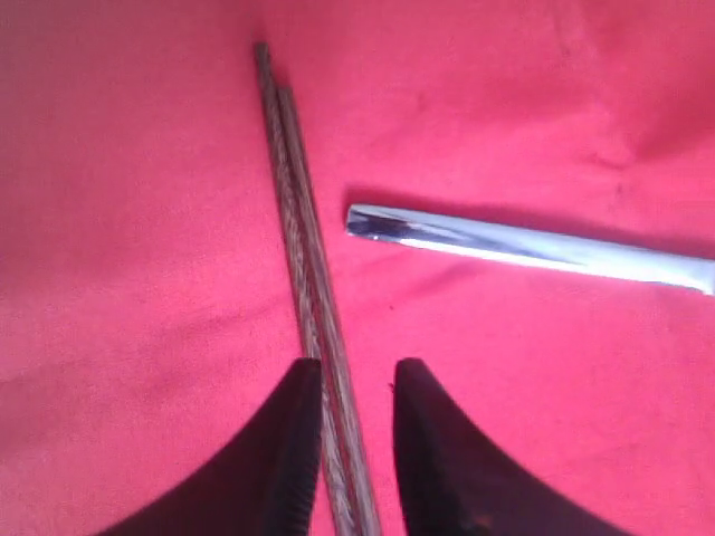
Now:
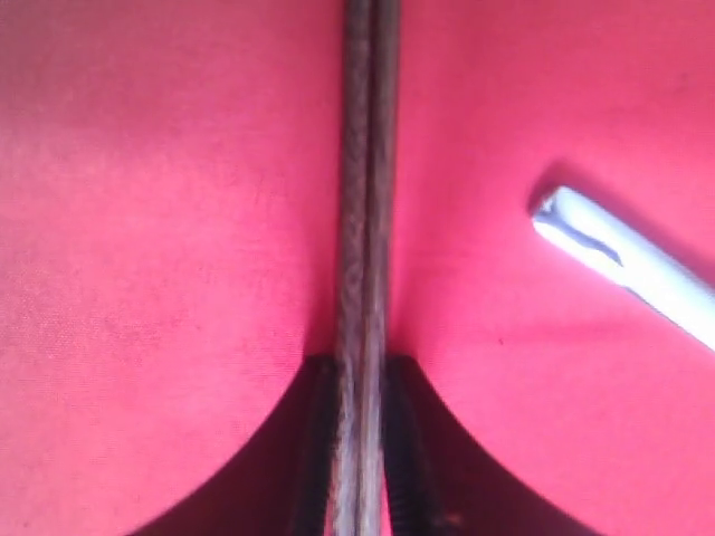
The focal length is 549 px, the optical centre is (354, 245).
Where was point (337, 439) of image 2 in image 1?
on the gripper
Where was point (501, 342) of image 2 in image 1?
[375, 313]
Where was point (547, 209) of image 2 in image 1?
[356, 216]
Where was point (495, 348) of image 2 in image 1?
[374, 319]
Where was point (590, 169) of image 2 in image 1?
[371, 182]
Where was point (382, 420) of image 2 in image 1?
on the gripper
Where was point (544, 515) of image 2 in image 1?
on the gripper
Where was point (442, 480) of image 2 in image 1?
on the gripper
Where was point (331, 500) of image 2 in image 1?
on the gripper
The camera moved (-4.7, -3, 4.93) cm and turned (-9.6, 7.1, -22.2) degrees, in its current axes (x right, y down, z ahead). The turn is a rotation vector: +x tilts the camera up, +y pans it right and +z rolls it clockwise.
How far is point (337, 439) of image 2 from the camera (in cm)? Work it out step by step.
Match in image 1: it moves with the camera, so can't triangulate
Estimated depth ~ 8.3 cm
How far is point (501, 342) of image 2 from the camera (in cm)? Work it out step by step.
Match in image 1: (375, 313)
Lens distortion: small
Without the rotation = (375, 313) rotated by (9.6, -7.1, 22.2) degrees = (299, 213)
Shift in x = 299 - 501 = -202 px
Pixels from centre = 299 - 354 = -55 px
Depth = (focal length * move right - pixels from centre * move ahead) / shift = (549 * (-4.7) - (-55) * 4.93) / (-202) = (-2580.3 - (-271.15)) / (-202) = -2309.15 / (-202) = 11.4 cm
